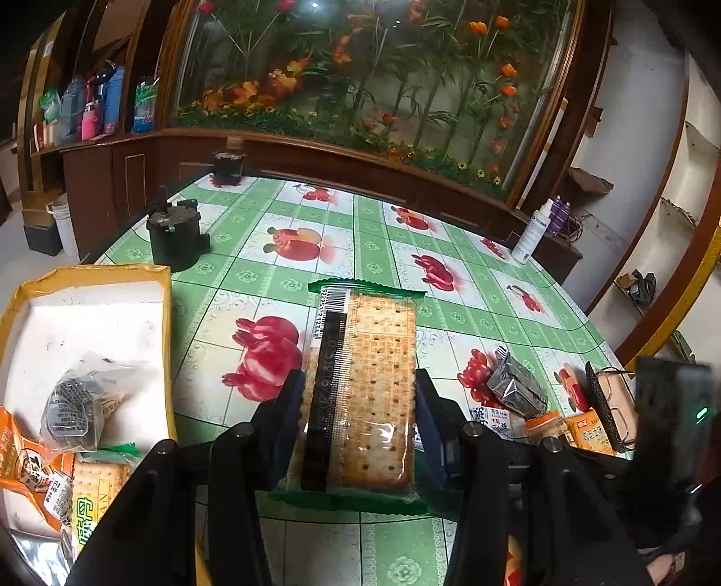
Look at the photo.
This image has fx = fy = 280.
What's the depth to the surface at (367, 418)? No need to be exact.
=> 99 mm.
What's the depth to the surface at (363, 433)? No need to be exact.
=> 95 mm.
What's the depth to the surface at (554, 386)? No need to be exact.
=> 285 mm.
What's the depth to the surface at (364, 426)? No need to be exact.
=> 97 mm.
